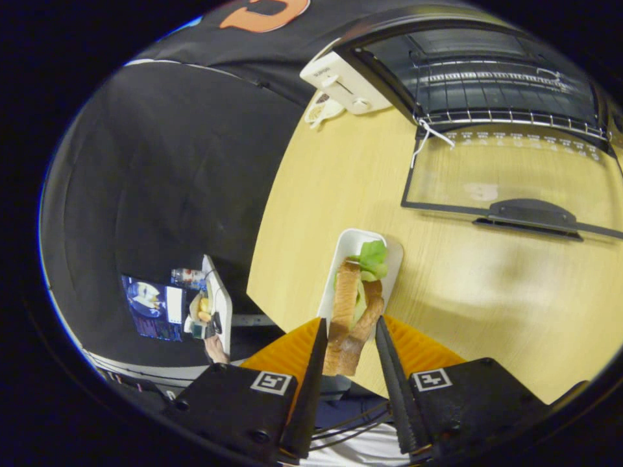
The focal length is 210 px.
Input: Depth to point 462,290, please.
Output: ~16.3 cm
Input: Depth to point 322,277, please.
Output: ~32.2 cm
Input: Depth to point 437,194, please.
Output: ~21.4 cm
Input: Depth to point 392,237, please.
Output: ~24.9 cm
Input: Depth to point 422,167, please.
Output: ~23.9 cm
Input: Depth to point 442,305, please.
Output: ~17.4 cm
